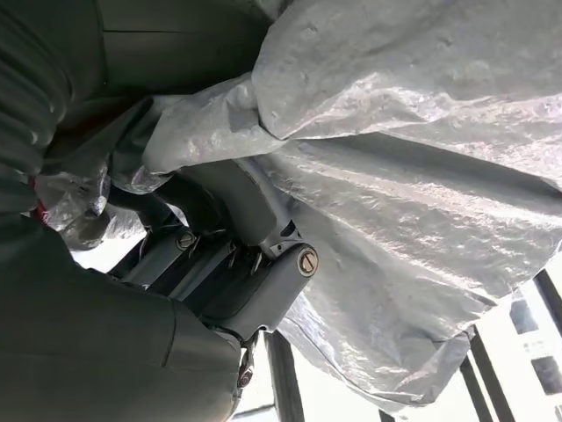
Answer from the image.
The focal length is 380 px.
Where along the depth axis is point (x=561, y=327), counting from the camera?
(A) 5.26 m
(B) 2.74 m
B

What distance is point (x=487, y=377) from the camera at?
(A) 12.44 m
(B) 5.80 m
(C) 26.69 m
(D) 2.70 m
D

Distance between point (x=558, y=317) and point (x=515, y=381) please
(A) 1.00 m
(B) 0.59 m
B

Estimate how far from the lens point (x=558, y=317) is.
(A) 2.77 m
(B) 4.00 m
A

